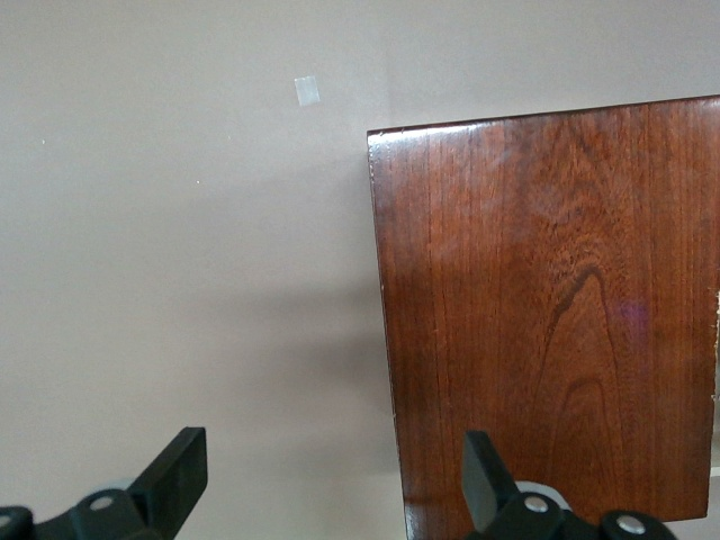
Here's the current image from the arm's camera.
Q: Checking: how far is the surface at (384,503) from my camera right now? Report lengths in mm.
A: Approx. 599 mm
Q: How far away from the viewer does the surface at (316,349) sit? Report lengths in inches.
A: Approx. 21.9 in
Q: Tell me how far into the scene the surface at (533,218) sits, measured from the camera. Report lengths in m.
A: Approx. 0.316 m
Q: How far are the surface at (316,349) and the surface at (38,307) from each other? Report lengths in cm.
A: Approx. 35.5 cm
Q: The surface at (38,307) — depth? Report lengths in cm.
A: Approx. 54.6 cm
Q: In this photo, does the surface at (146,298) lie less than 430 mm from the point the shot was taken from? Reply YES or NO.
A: NO
